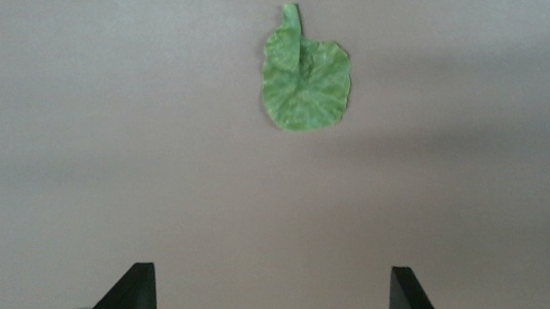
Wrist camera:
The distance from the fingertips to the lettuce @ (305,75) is 33.2 centimetres.
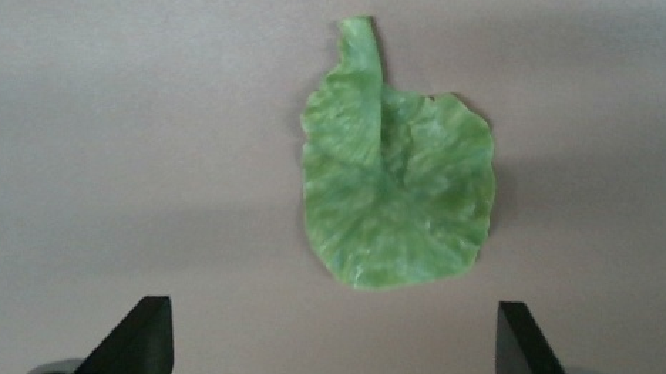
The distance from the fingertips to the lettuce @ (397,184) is 13.9 centimetres.
